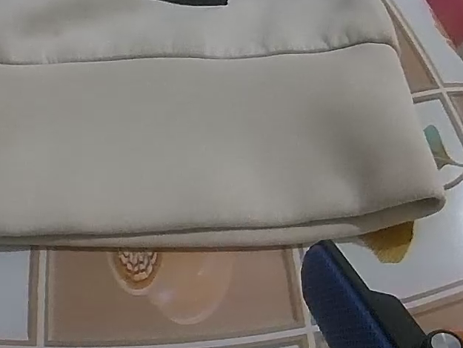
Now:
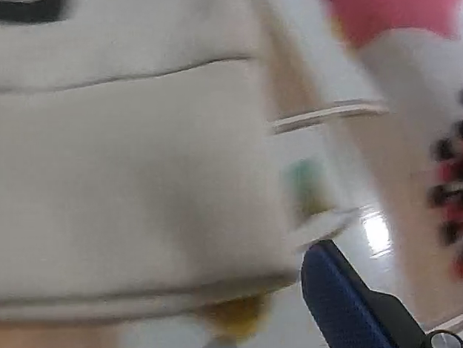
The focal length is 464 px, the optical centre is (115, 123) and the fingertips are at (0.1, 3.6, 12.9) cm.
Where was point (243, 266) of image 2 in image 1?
[400, 200]
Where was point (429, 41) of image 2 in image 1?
out of view
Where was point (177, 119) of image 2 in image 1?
[337, 87]
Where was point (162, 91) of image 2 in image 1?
[324, 64]
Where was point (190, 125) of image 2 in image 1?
[348, 92]
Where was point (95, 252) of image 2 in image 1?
[279, 189]
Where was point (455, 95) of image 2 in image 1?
out of view
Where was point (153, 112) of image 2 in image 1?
[319, 79]
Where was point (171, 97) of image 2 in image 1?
[330, 69]
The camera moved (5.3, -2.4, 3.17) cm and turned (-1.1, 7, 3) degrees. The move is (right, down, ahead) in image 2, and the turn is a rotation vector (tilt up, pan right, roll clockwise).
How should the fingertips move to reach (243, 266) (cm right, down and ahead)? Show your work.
Same point in image 1: (400, 200)
Lens distortion: significant, but it mostly cancels in the depth
Corrected for the turn = (400, 200) rotated by (1.1, -7, -3) degrees = (330, 174)
Disparity in y = 174 - 266 = -92 px
Pixels from centre = 174 - 123 = 51 px
Depth = (focal length * move down - pixels from centre * move ahead) / disparity = (464 * (-2.4) - 51 * 3.17) / (-92) = (-1113.6 - 161.67) / (-92) = -1275.27 / (-92) = 13.9 cm
Right of the camera: about 4.1 cm
Down from the camera: about 4.5 cm
From the fingertips = (right, down, depth) - fingertips = (4.1, 4.5, 13.9) - (0.1, 3.6, 12.9) = (4.0, 0.9, 1.0) cm
Is that point where the fingertips would close? maybe
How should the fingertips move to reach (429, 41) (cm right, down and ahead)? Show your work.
Same point in image 1: out of view, so can't triangulate
Depth: about 19.9 cm
Right of the camera: about 16.5 cm
Down from the camera: about -4.3 cm
From the fingertips = (right, down, depth) - fingertips = (16.5, -4.3, 19.9) - (0.1, 3.6, 12.9) = (16.4, -7.9, 7.0) cm
Is that point where the fingertips would close? no
